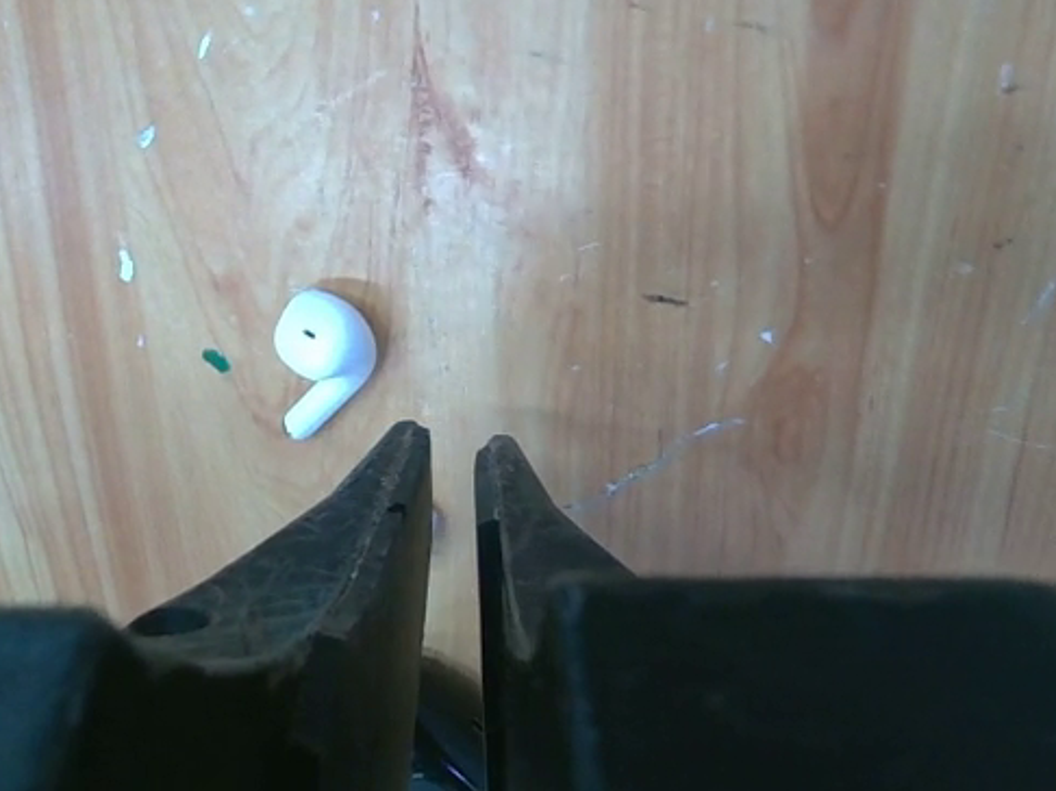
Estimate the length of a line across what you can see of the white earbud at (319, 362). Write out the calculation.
True size: about 1.5 cm
Opposite edges: (288, 366), (374, 356)
Size in pixels = sqrt((374 - 288)^2 + (366 - 356)^2) = 87 px
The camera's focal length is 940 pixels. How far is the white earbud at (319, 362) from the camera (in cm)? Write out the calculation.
Depth = focal length * true size / size in pixels = 940 * 1.5 / 87 = 16.2 cm
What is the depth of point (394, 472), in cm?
12.2
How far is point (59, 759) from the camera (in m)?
0.03
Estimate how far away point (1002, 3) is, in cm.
12.6
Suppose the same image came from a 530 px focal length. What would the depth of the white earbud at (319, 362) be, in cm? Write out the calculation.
Depth = focal length * true size / size in pixels = 530 * 1.5 / 87 = 9.1 cm
